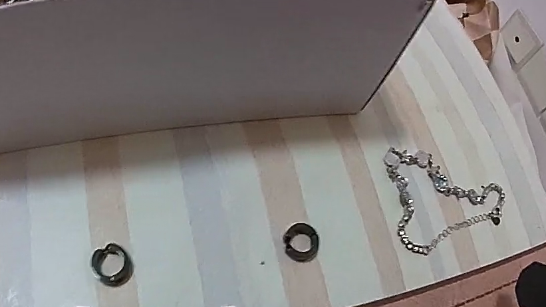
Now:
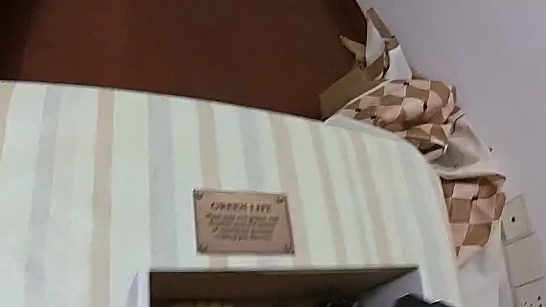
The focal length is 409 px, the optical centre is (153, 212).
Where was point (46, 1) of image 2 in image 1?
out of view
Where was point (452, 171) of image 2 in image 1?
out of view
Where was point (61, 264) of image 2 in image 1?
out of view
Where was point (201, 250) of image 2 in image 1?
out of view
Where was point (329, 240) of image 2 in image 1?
out of view
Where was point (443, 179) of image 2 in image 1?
hidden
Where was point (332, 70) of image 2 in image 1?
out of view
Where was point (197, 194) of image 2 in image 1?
out of view
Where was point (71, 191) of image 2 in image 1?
out of view
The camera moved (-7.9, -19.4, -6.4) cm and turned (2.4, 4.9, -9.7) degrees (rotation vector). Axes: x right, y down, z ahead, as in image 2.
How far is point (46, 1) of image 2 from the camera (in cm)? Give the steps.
Same point in image 1: out of view, so can't triangulate
Depth by eye: about 99.3 cm
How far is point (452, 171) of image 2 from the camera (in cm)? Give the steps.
Same point in image 1: out of view, so can't triangulate
Depth by eye: about 61.0 cm
